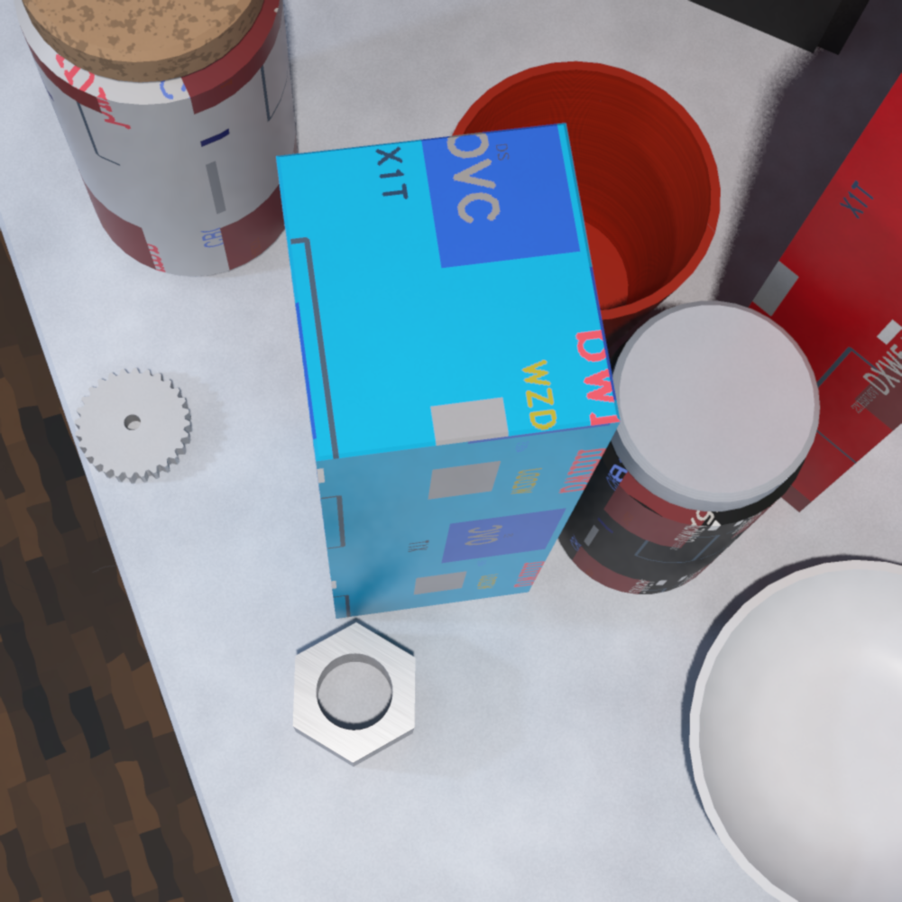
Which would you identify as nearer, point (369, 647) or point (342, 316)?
point (342, 316)

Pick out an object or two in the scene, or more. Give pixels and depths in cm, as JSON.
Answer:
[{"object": "box", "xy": [446, 360], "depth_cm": 34.3}, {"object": "nut", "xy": [335, 656], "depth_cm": 51.2}]

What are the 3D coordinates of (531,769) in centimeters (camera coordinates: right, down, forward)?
(2.7, 10.5, 52.6)

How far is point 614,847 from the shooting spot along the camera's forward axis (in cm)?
52.1

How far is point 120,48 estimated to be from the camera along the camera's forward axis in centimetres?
41.8

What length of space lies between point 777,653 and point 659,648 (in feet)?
0.127

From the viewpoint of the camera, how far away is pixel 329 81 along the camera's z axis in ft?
1.929

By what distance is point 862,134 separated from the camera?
1.158ft

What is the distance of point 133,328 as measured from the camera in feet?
1.835

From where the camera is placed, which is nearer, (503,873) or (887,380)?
(887,380)

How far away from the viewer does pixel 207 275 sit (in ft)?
1.857

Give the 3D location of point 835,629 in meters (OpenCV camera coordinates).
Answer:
(0.129, 0.060, 0.535)

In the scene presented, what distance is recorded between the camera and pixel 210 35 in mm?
422

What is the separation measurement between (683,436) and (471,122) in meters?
0.134

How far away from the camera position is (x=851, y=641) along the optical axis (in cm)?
53.6

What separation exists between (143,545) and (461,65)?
0.212m

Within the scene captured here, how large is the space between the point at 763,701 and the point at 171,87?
273mm

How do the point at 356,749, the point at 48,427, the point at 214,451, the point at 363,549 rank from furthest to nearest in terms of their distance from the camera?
the point at 48,427, the point at 214,451, the point at 356,749, the point at 363,549
